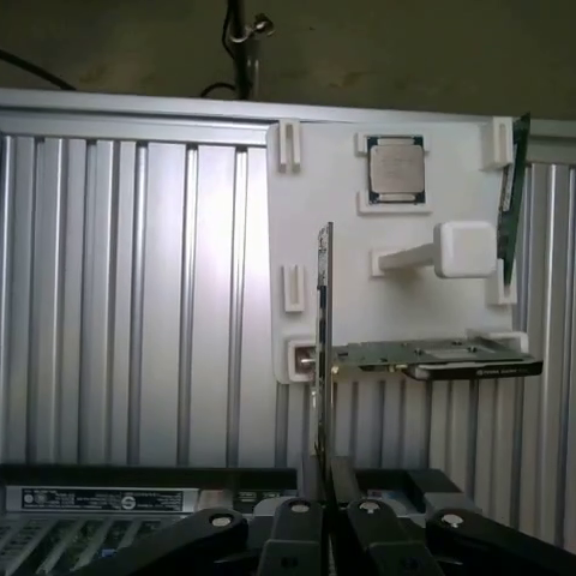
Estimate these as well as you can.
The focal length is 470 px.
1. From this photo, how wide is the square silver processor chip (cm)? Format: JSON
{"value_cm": 4.4}
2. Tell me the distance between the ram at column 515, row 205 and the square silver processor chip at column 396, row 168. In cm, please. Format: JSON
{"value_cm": 9.5}
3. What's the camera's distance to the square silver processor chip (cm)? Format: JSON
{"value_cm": 36.3}
